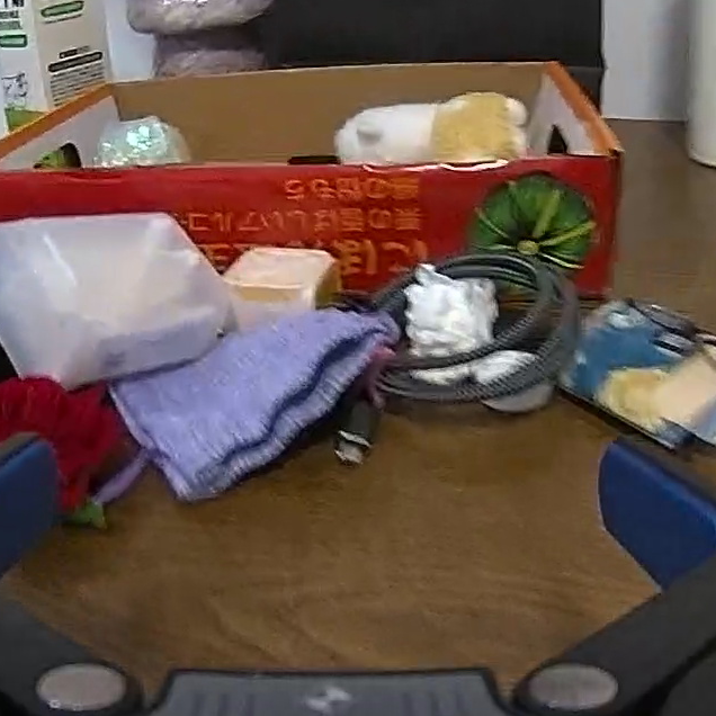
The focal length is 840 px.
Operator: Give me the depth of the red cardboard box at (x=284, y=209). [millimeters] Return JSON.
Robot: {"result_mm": 377}
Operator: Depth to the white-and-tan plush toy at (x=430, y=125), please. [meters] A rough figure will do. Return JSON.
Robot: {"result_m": 0.51}
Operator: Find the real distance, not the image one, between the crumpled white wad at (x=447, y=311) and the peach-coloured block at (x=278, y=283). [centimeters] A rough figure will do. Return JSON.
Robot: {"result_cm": 7}
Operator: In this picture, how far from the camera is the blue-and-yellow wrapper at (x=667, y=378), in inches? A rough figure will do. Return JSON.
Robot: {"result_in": 11}
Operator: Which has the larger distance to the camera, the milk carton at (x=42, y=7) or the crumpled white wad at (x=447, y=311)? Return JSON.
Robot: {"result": "milk carton"}
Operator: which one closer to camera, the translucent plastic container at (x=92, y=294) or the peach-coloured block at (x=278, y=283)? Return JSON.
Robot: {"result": "translucent plastic container"}
